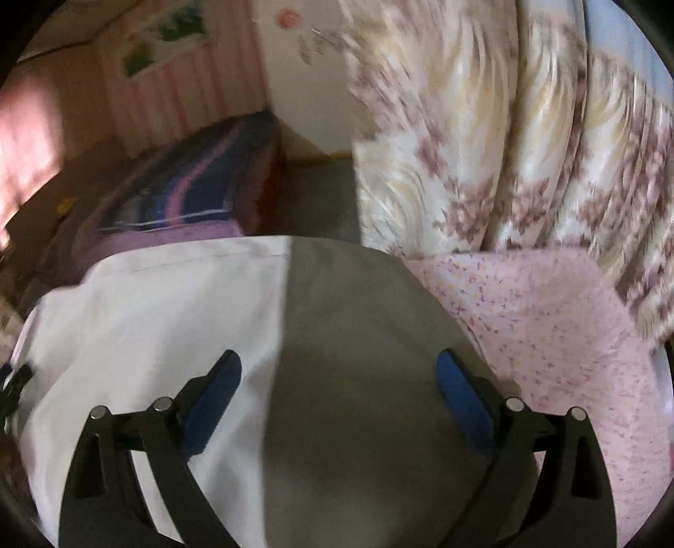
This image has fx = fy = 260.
Tell me the distance from the viewpoint to the spot at pixel column 538, row 164. Give it in millimeters.
Answer:
154
Tell me the distance from the viewpoint to the spot at pixel column 148, row 312. Give it in millimeters.
Answer:
132
Tell me the distance from the viewpoint to the spot at pixel column 284, row 83. Give it in millimeters.
Answer:
1648
Tell me the distance from the viewpoint to the spot at pixel column 130, row 377. Give it in millimeters.
Answer:
105
Tell me the distance from the viewpoint to the spot at pixel column 396, row 316. Give it in millimeters.
Answer:
130
Tell me the distance from the viewpoint to the spot at pixel column 151, row 317. Give it in millimeters.
Answer:
130
I want to know how far the spot at pixel column 311, row 482 is from the camera. Give it in millimeters.
Answer:
77
